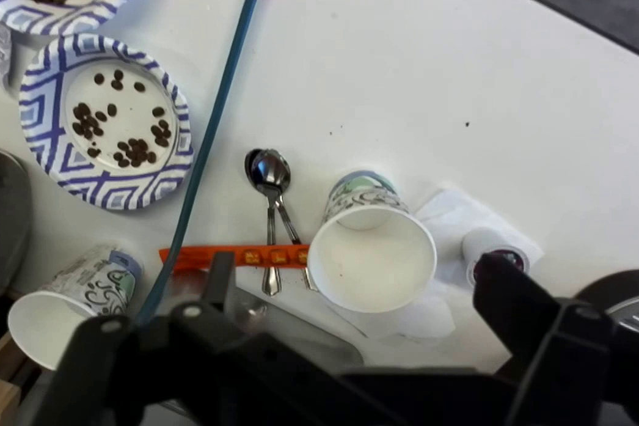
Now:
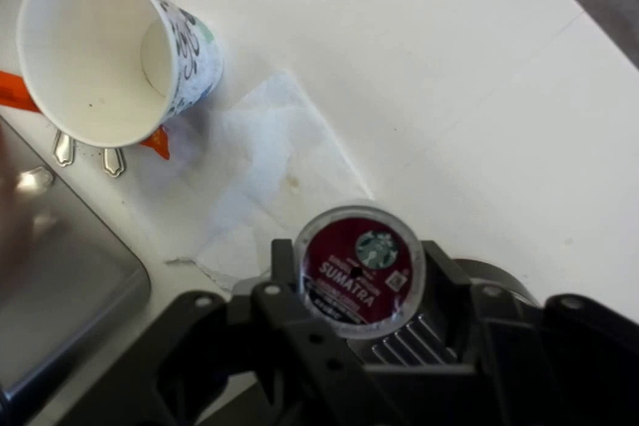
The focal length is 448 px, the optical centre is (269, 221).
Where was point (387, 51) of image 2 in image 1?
[532, 148]
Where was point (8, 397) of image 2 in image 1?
out of view
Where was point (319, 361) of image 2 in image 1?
on the gripper
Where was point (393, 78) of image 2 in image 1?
[541, 165]
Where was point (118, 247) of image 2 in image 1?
[335, 342]
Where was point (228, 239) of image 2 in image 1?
[425, 312]
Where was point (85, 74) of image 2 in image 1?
[328, 254]
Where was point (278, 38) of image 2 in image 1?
[438, 163]
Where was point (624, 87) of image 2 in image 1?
out of view
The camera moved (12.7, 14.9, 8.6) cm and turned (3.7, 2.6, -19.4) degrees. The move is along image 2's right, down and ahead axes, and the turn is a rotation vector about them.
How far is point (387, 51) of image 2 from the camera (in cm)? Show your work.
Same point in image 1: (532, 148)
Lens distortion: small
With the camera's turn undone = (532, 148) rotated by (-3.7, -2.6, 19.4) degrees = (509, 264)
Parallax in y = 264 - 51 = 213 px
Pixels from centre = 264 - 221 = 43 px
Depth = (focal length · move down - pixels from centre · move ahead) / parallax = (448 · 14.9 - 43 · 8.6) / 213 = (6675.2 - 369.8) / 213 = 6305.4 / 213 = 29.6 cm
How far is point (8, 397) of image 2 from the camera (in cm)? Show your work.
Same point in image 1: out of view, so can't triangulate
Depth by eye ≈ 24.6 cm
